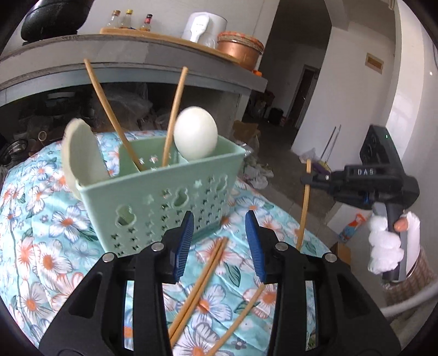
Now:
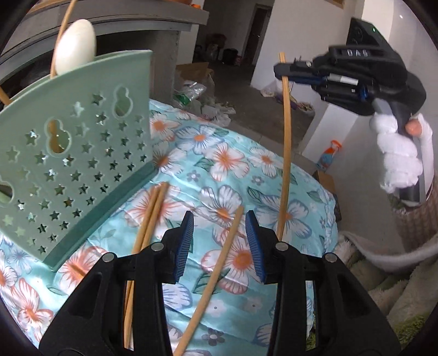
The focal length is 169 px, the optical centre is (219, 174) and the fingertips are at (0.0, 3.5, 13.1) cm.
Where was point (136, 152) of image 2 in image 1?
[214, 213]
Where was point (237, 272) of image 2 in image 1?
[264, 304]
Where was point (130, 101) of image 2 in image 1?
[225, 183]
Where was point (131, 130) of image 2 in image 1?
[218, 200]
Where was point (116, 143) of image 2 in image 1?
[207, 206]
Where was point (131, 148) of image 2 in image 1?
[213, 210]
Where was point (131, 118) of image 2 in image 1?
[222, 192]
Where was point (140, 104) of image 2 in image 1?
[229, 184]
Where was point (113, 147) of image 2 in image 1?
[205, 208]
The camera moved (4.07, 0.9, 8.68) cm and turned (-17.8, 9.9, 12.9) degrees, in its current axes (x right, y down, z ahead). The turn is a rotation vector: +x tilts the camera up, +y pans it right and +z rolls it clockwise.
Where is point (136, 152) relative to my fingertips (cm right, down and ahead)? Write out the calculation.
In image 1: (214, 213)
Lens distortion: too large to triangulate
Estimated depth ~ 15.7 cm
Right of the camera ~ -8.6 cm
Down from the camera ~ -2.2 cm
From the fingertips = (right, down, depth) - fingertips = (-8.6, -2.2, 15.7) - (0.0, 3.5, 13.1) = (-8.6, -5.7, 2.6) cm
Between the fingers? no
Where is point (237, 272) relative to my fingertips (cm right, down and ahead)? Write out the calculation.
In image 1: (264, 304)
Lens distortion: too large to triangulate
Estimated depth ~ 13.7 cm
Right of the camera ~ 1.7 cm
Down from the camera ~ 9.1 cm
From the fingertips = (right, down, depth) - fingertips = (1.7, 9.1, 13.7) - (0.0, 3.5, 13.1) = (1.7, 5.6, 0.6) cm
Between the fingers? no
